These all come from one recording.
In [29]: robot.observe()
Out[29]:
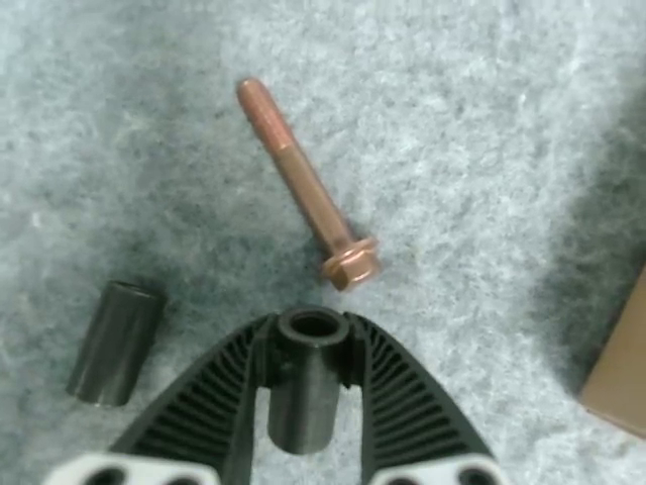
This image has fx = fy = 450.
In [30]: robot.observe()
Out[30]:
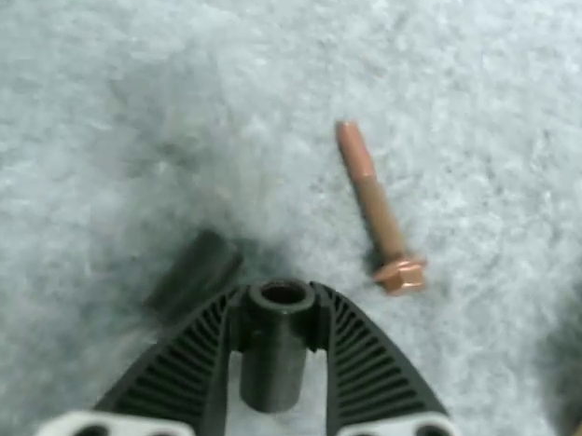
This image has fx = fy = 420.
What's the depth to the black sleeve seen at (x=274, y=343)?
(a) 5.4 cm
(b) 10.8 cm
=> b
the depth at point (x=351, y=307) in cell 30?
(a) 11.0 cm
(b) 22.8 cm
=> a
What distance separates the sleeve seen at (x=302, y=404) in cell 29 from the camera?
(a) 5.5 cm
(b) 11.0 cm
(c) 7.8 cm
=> b
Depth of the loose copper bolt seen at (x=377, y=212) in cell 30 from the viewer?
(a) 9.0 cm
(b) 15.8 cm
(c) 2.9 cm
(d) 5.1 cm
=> b
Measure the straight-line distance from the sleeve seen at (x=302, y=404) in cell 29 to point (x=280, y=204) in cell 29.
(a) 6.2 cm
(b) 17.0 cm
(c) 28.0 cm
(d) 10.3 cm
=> a
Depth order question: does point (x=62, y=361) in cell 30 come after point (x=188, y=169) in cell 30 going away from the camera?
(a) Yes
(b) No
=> b
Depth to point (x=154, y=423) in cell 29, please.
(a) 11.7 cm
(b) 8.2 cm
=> b
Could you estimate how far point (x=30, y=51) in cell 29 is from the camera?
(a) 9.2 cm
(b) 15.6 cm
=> b
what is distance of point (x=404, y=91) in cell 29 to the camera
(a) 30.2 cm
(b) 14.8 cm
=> b
